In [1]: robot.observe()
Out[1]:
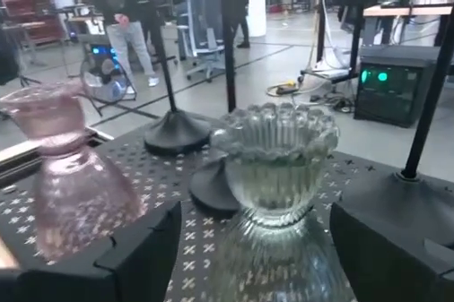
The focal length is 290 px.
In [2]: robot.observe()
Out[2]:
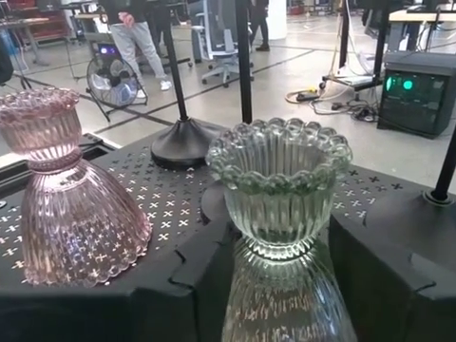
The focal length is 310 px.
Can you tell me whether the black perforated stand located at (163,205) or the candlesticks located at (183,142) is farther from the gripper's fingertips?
candlesticks
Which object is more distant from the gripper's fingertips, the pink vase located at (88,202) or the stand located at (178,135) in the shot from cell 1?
stand
